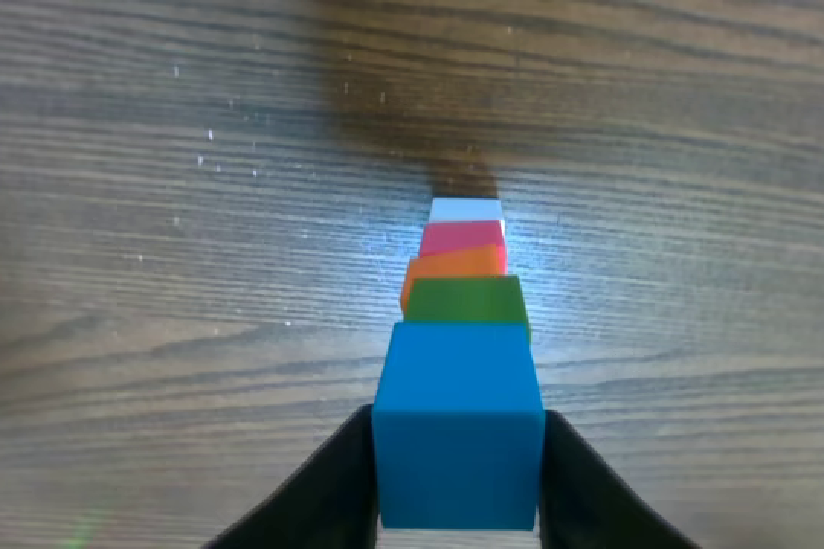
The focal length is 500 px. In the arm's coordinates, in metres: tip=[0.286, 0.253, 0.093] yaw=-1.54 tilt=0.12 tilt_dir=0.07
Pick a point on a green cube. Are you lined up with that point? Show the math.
Green cube: at (478, 298)
Where the gripper would land: (458, 433)
Gap right in the picture ~ 0.004 m
Gap up in the picture ~ 0.024 m
Picture right, in the arm's axes = (cos(yaw), sin(yaw)) = (cos(-1.54), sin(-1.54)) = (0.031, -1.000)
Picture up, in the arm's axes = (-sin(yaw), cos(yaw)) = (1.000, 0.031)
Move = gap right * picture right + gap up * picture up = 0.004 * (0.031, -1.000) + 0.024 * (1.000, 0.031) = (0.024, -0.003) m
Goal = tip + move = (0.286, 0.253) + (0.024, -0.003) = (0.310, 0.250) m
Length of the move = sqrt(0.024**2 + (-0.003)**2) = 0.024 m
Lined up (within 0.02 m)? 0.024 >= 0.02, so no
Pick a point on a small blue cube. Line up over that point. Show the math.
Small blue cube: at (457, 412)
Where the gripper would land: (458, 433)
Gap right in the picture ~ 0.000 m
Gap up in the picture ~ 0.019 m
Picture right, in the arm's axes = (cos(yaw), sin(yaw)) = (cos(-1.54), sin(-1.54)) = (0.031, -1.000)
Picture up, in the arm's axes = (-sin(yaw), cos(yaw)) = (1.000, 0.031)
Move = gap right * picture right + gap up * picture up = 0.000 * (0.031, -1.000) + 0.019 * (1.000, 0.031) = (0.019, 0.001) m
Goal = tip + move = (0.286, 0.253) + (0.019, 0.001) = (0.305, 0.254) m
Length of the move = sqrt(0.019**2 + 0.001**2) = 0.019 m
Already lined up (within 0.02 m)? 0.019 < 0.02, so yes
